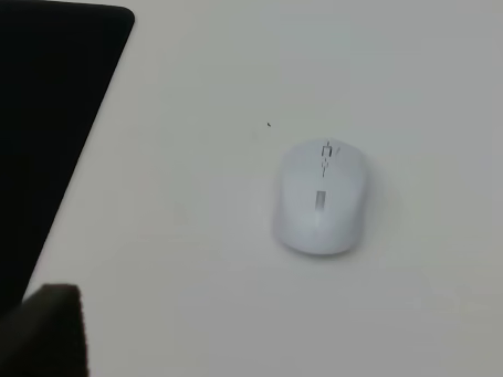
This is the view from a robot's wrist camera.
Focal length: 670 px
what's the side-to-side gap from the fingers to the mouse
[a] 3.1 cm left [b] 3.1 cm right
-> [b] 3.1 cm right
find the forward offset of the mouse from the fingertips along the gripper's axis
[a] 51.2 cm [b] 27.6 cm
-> [b] 27.6 cm
